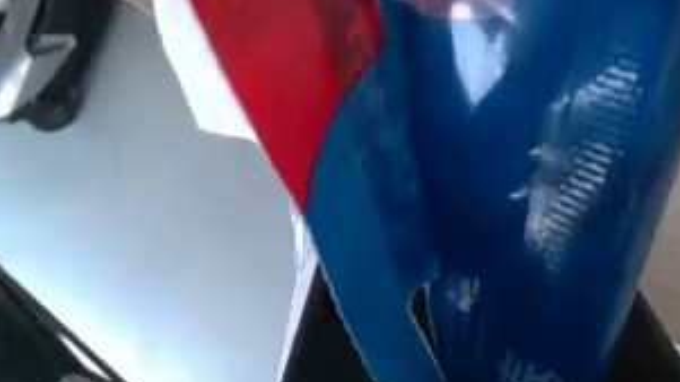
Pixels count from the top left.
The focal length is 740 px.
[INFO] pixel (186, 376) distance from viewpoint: 1.69 meters
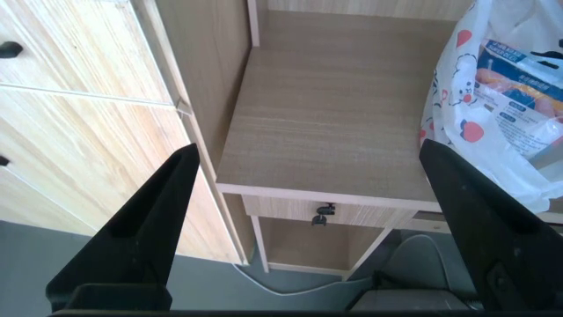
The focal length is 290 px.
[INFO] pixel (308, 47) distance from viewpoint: 0.61 meters
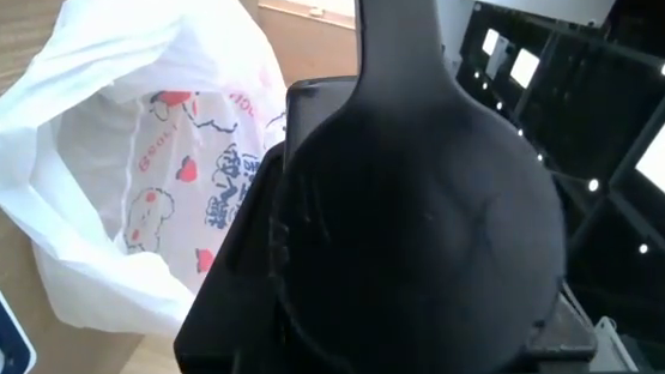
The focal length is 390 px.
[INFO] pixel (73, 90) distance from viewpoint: 0.21 meters
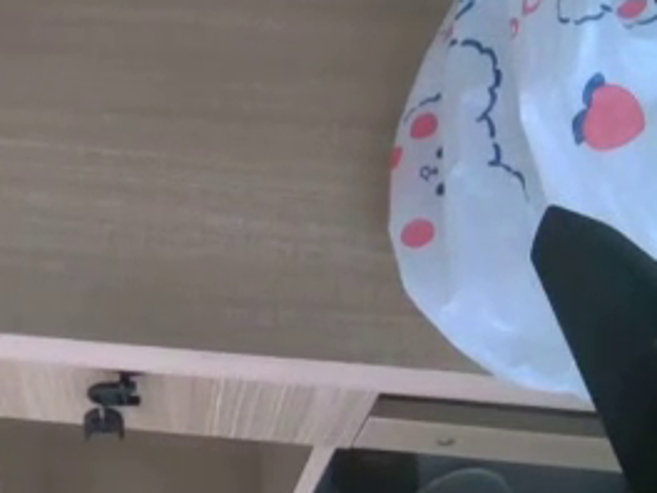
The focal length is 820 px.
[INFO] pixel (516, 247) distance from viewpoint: 0.41 meters
